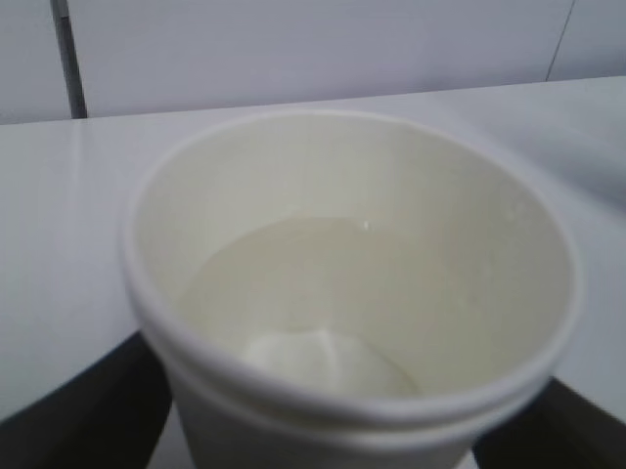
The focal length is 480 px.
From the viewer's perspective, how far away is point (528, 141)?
1.038 feet

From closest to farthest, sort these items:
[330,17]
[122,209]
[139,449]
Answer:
[139,449]
[122,209]
[330,17]

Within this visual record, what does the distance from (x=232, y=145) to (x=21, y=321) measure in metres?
0.11

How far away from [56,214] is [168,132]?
0.09 meters

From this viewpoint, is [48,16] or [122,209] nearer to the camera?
[122,209]

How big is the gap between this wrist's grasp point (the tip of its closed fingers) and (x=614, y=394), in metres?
0.10

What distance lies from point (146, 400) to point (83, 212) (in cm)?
13.1

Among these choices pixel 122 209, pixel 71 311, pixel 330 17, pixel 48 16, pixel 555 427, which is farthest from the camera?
pixel 330 17

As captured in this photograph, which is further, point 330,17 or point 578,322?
point 330,17

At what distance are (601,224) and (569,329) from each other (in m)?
0.09

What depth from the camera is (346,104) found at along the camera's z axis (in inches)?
13.55

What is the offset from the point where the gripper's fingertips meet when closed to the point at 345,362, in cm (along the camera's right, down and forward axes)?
(0.8, 1.3, 2.9)

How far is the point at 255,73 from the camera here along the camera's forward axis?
12.63 inches

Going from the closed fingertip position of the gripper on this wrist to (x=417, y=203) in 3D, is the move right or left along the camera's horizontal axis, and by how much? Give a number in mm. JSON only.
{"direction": "right", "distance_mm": 22}

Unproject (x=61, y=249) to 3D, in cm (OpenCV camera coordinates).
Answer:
(-9.6, 1.2, 18.6)

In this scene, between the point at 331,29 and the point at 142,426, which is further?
the point at 331,29

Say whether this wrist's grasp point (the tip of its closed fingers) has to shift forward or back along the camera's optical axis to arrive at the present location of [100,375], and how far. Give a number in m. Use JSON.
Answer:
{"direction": "back", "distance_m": 0.032}

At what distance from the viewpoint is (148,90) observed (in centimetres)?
29.8

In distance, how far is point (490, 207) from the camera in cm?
9.9

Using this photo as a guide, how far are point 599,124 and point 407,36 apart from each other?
0.503 ft

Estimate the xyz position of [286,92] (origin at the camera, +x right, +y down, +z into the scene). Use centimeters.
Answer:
(-1.9, -8.9, 33.8)

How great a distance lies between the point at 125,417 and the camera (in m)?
0.09

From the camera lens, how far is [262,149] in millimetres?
104

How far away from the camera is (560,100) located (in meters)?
0.39

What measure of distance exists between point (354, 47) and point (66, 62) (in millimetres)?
184

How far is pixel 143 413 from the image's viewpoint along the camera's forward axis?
0.10 m

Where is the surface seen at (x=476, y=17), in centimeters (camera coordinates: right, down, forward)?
(12.5, -15.4, 36.9)
